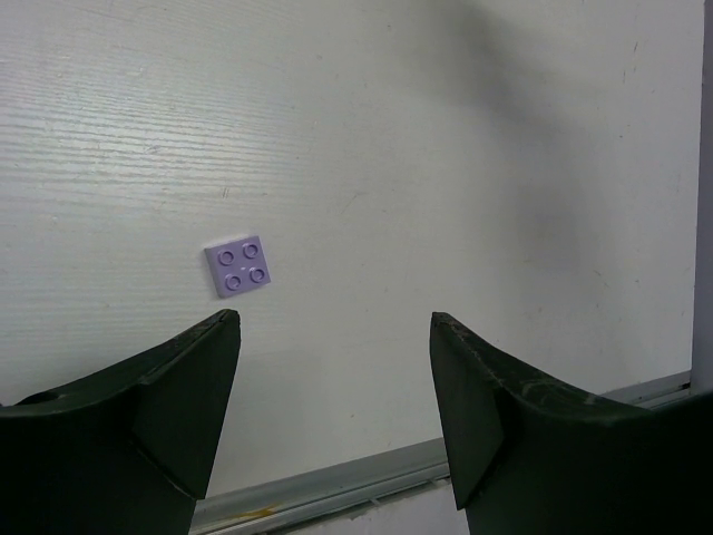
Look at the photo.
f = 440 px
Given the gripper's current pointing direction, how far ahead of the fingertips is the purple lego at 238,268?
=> 9.3 cm
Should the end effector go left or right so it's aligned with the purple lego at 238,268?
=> Left
